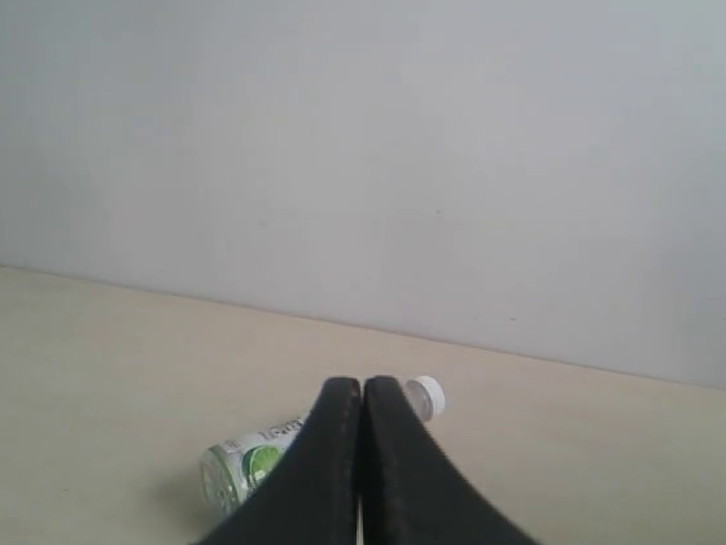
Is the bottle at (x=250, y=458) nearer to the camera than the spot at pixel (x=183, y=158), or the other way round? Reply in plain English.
Between the spot at pixel (x=183, y=158) and the bottle at (x=250, y=458), the one closer to the camera is the bottle at (x=250, y=458).
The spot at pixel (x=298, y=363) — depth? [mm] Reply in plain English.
Looking through the camera, the spot at pixel (x=298, y=363) is about 697 mm away.
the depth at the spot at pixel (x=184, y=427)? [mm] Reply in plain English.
The z-distance from the camera to the spot at pixel (x=184, y=427) is 600 mm.
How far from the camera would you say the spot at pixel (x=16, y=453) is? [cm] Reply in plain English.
The distance from the camera to the spot at pixel (x=16, y=453) is 57.3 cm.
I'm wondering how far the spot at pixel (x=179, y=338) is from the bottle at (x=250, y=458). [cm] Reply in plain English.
The actual distance between the bottle at (x=250, y=458) and the spot at pixel (x=179, y=338) is close to 31.5 cm.
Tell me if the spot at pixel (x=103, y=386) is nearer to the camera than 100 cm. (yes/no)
Yes.
